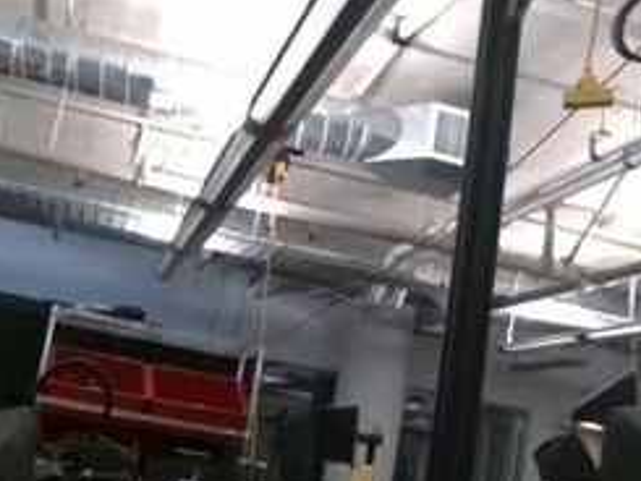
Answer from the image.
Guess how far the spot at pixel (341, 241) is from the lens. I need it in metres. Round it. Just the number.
5.44
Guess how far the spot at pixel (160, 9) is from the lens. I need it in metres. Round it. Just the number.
3.60
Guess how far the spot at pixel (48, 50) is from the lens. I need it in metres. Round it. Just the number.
3.71
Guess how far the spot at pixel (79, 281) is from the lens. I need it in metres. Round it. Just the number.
5.27
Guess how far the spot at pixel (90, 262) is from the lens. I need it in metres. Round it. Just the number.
5.33
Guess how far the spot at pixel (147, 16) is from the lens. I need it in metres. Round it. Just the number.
3.67
